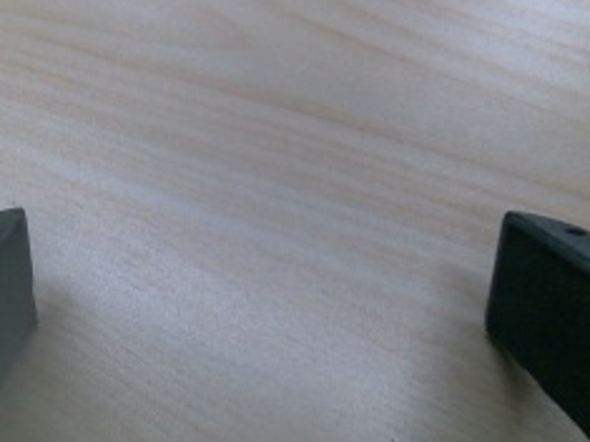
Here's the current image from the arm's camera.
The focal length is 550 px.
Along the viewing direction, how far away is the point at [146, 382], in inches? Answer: About 3.8 inches.
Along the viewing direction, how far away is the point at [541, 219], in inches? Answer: About 3.4 inches.
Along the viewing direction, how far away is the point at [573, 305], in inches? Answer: About 3.0 inches.
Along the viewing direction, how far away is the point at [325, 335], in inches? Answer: About 4.1 inches.
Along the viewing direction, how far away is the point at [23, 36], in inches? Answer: About 5.0 inches.
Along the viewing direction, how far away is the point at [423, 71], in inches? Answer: About 5.4 inches.
